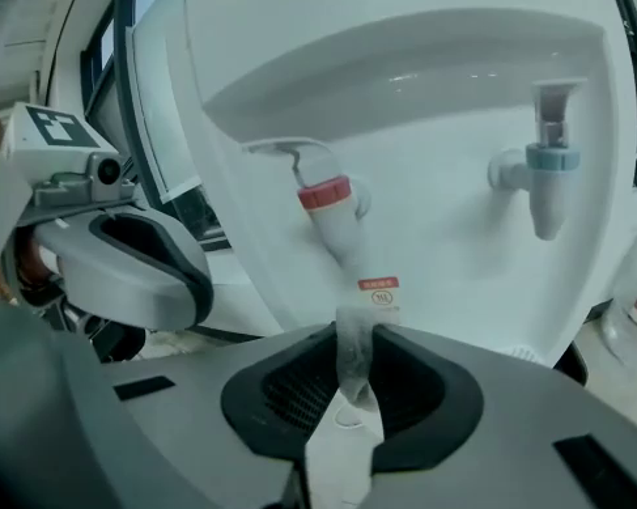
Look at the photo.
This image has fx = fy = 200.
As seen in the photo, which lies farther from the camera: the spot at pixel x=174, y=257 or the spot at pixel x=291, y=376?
The spot at pixel x=174, y=257.
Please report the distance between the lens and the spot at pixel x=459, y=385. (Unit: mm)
~45mm.
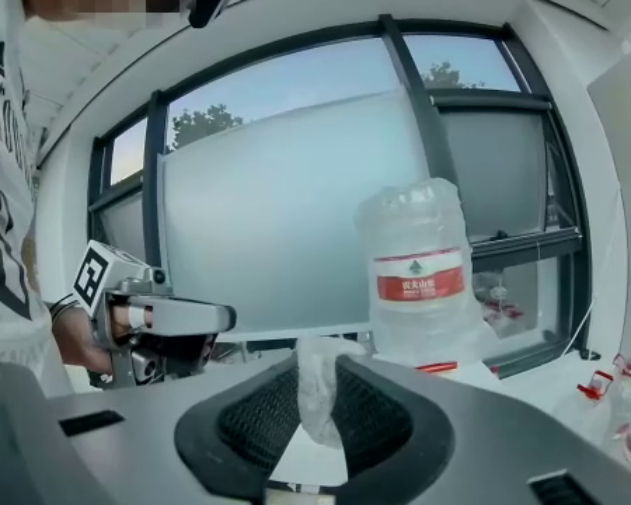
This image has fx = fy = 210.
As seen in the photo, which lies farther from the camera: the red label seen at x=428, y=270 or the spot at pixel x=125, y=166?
The spot at pixel x=125, y=166.
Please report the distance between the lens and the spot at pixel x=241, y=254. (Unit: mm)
~1149mm.
